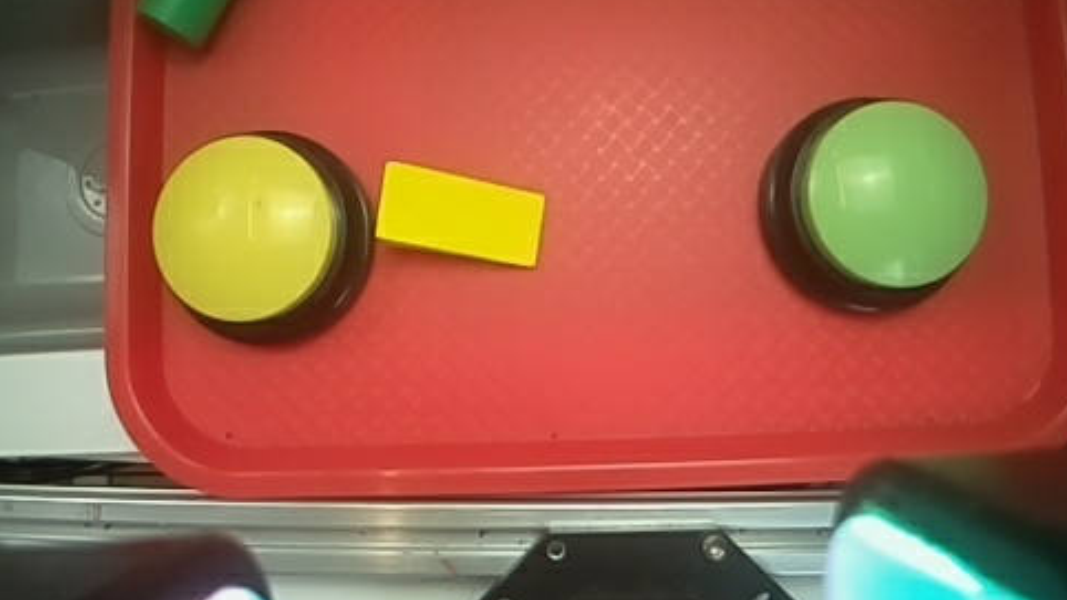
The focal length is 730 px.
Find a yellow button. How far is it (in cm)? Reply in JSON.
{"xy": [246, 213], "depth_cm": 26.7}
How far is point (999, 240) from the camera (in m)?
0.297
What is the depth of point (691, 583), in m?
0.268
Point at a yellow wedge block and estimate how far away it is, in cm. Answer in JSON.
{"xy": [432, 209], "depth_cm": 28.0}
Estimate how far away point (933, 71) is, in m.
0.302
